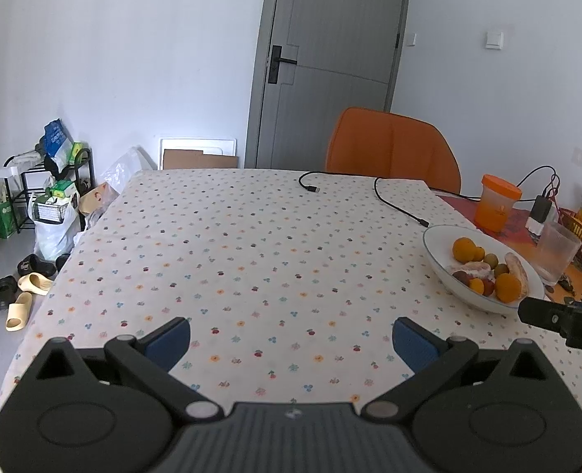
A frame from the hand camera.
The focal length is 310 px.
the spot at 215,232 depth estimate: 426 millimeters
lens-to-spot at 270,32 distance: 1508 millimeters
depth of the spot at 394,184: 726 millimeters
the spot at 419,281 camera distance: 382 millimeters
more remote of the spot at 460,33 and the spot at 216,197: the spot at 460,33
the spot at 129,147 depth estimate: 1682 millimeters
